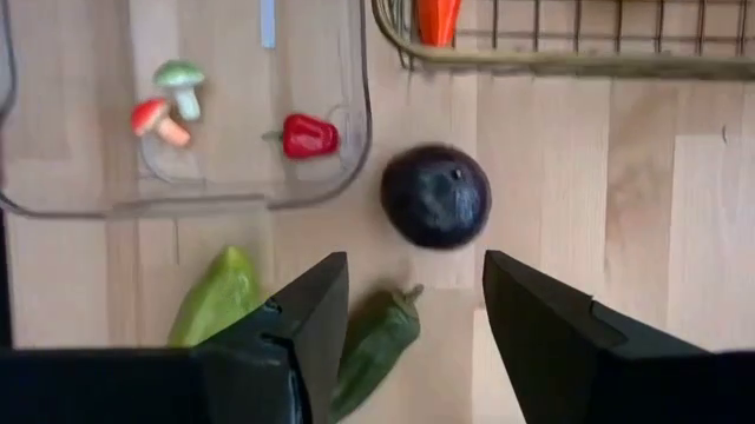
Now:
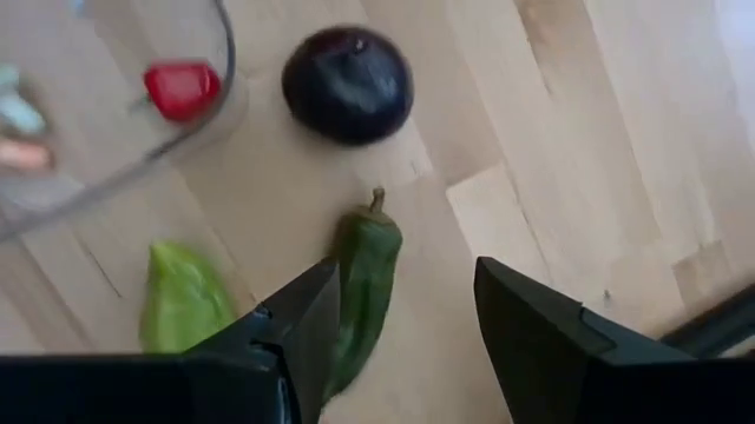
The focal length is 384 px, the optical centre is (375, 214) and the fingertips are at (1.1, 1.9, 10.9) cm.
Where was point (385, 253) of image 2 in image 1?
[398, 340]
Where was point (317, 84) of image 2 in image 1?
[411, 190]
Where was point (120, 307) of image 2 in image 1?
[173, 274]
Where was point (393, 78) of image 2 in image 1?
[472, 210]
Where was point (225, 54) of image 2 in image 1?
[354, 130]
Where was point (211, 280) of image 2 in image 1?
[253, 293]
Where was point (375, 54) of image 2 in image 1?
[468, 186]
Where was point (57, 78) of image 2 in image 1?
[226, 88]
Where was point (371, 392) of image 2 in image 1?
out of view
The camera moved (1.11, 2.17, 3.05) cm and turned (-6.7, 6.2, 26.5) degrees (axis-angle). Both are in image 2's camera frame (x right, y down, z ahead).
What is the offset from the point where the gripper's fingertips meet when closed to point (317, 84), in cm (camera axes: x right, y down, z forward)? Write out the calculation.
In image 1: (411, 190)
Lens distortion: small
Corrected for the turn = (411, 190) rotated by (6.7, -6.2, -26.5) degrees = (346, 142)
Parallax in y = 142 - 84 = 58 px
Pixels from centre = 142 - 214 = -72 px
Depth = (focal length · move down - pixels from centre · move ahead) / parallax = (384 · 2.17 - (-72) · 3.05) / 58 = (833.28 - (-219.6)) / 58 = 1052.88 / 58 = 18.2 cm
Right of the camera = (x - centre x) · depth / focal length = (317 - 375) · 18.2 / 384 = -2.7 cm
Down from the camera = (y - centre y) · depth / focal length = (84 - 214) · 18.2 / 384 = -6.2 cm
From the fingertips = (right, down, depth) - fingertips = (-2.7, -6.2, 18.2) - (1.1, 1.9, 10.9) = (-3.8, -8.1, 7.3) cm
Between the fingers? no
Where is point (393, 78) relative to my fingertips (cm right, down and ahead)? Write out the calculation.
In image 1: (472, 210)
Lens distortion: small
Corrected for the turn = (472, 210) rotated by (6.7, -6.2, -26.5) degrees = (409, 133)
Parallax in y = 133 - 78 = 55 px
Pixels from centre = 133 - 214 = -81 px
Depth = (focal length · move down - pixels from centre · move ahead) / parallax = (384 · 2.17 - (-81) · 3.05) / 55 = (833.28 - (-247.05)) / 55 = 1080.33 / 55 = 19.6 cm
Right of the camera = (x - centre x) · depth / focal length = (393 - 375) · 19.6 / 384 = 0.9 cm
Down from the camera = (y - centre y) · depth / focal length = (78 - 214) · 19.6 / 384 = -6.9 cm
From the fingertips = (right, down, depth) - fingertips = (0.9, -6.9, 19.6) - (1.1, 1.9, 10.9) = (-0.2, -8.8, 8.7) cm
Between the fingers? no
